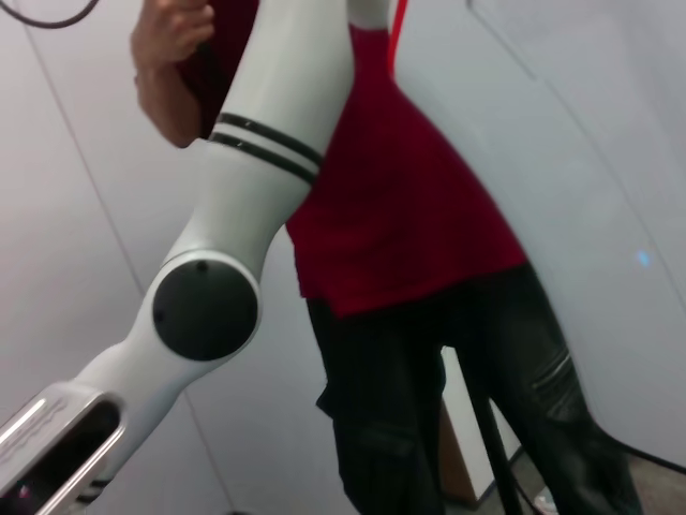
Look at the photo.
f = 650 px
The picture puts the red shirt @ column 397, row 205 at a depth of 862 mm.
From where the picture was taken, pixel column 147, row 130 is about 1189 mm away.
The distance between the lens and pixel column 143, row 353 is 399 mm.
